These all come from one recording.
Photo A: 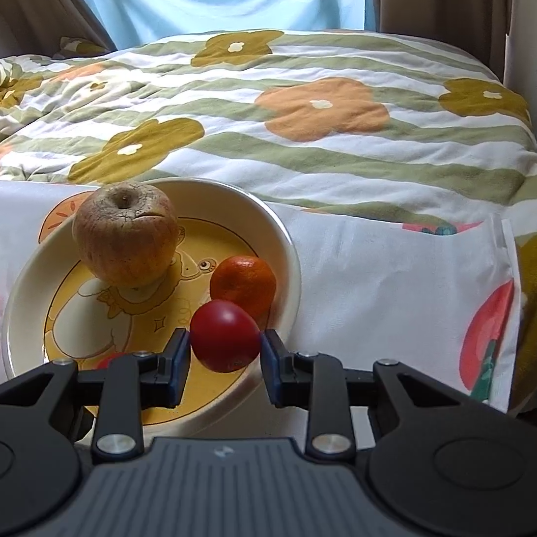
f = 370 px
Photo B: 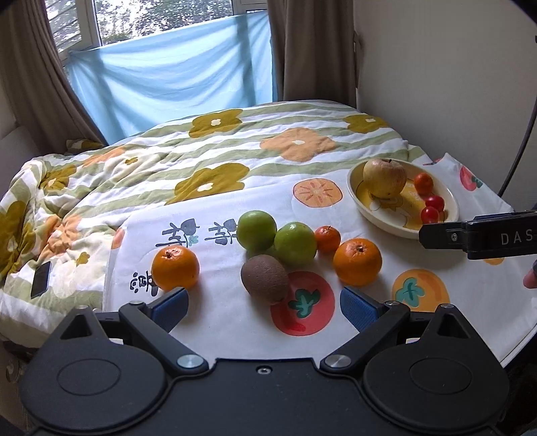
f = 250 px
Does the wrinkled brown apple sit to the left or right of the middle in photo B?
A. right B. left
A

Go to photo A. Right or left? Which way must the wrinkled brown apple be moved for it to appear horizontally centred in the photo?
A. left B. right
B

